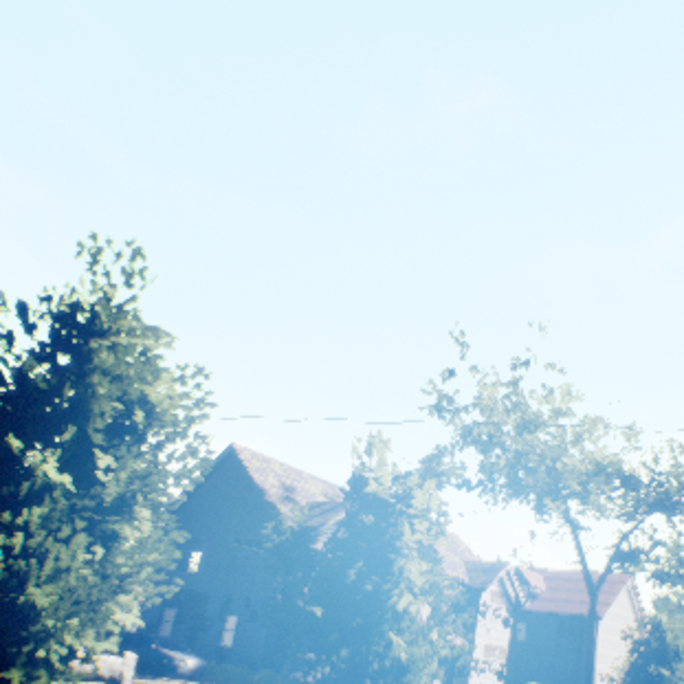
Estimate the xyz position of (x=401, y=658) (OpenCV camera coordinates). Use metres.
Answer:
(1.07, 5.88, 12.19)

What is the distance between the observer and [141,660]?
29.7 m

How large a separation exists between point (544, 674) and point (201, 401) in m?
48.7

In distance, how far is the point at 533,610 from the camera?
51920 mm

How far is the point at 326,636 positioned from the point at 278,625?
2.98 ft

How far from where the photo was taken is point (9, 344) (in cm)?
980

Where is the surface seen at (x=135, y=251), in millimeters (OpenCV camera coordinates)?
(-2505, -987, 10054)

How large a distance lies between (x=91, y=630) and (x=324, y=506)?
2753cm

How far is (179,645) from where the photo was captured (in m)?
30.6

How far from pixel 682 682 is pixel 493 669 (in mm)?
22100

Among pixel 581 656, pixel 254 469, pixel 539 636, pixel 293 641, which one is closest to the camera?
pixel 293 641

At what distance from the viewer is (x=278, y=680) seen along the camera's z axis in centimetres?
2951

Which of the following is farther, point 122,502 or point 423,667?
point 423,667

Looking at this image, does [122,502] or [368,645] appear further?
[368,645]

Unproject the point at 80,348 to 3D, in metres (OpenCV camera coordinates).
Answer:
(-3.19, 0.24, 9.86)

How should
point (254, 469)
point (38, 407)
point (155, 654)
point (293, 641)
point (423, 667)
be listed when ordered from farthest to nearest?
point (254, 469) > point (155, 654) > point (423, 667) > point (293, 641) > point (38, 407)

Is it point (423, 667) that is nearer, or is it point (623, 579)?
point (423, 667)

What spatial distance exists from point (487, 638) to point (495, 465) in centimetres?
1249

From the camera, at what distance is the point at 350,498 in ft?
45.3

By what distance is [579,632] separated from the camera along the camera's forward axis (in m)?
48.6

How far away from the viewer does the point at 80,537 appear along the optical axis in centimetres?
816

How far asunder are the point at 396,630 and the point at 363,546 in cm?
210

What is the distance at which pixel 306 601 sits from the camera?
12.3 meters
